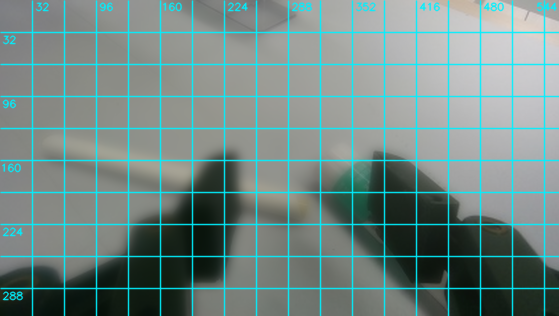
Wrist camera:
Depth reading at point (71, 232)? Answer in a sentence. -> From the viewpoint of this photo, point (71, 232) is 5.4 inches away.
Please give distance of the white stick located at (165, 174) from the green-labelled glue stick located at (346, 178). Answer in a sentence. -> The estimated distance from the green-labelled glue stick located at (346, 178) to the white stick located at (165, 174) is 3.6 inches.
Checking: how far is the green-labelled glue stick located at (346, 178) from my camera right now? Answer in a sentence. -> The estimated depth of the green-labelled glue stick located at (346, 178) from the camera is 5.5 inches.
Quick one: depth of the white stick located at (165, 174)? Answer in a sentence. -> The camera is separated from the white stick located at (165, 174) by 5.8 inches.
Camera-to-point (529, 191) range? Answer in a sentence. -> From where the picture was taken, point (529, 191) is about 6.8 inches away.
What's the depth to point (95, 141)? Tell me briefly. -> Point (95, 141) appears at a camera distance of 6.7 inches.
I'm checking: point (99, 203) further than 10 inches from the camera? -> No.
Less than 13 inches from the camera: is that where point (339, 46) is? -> Yes.
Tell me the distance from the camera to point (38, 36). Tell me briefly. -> Point (38, 36) appears at a camera distance of 9.1 inches.
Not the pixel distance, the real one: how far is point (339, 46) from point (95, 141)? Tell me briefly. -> As the crow flies, point (339, 46) to point (95, 141) is 8.0 inches.
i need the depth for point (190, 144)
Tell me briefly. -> The camera sees point (190, 144) at a depth of 6.9 inches.
